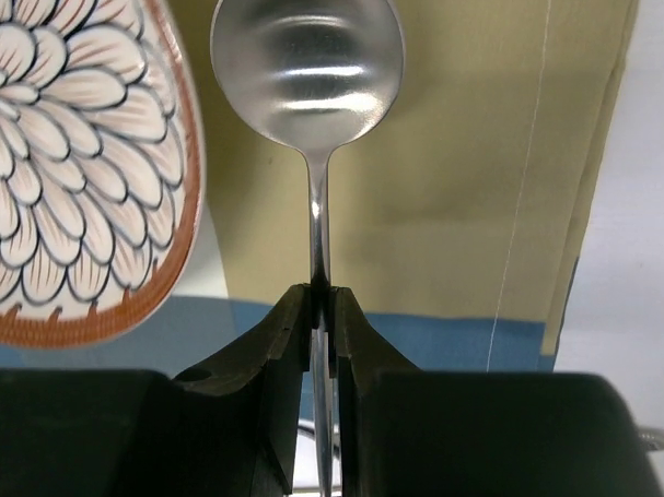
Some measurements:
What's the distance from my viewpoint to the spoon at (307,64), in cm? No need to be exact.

10cm

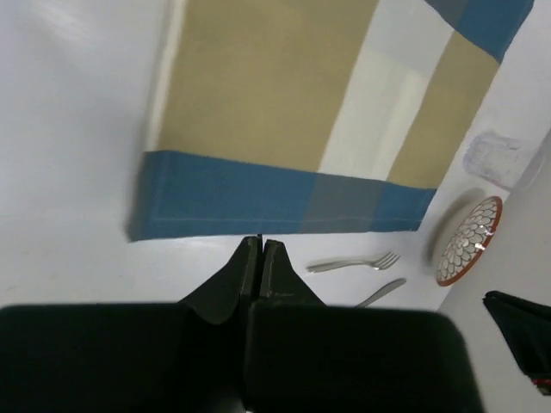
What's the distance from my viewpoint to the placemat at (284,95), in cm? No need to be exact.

30cm

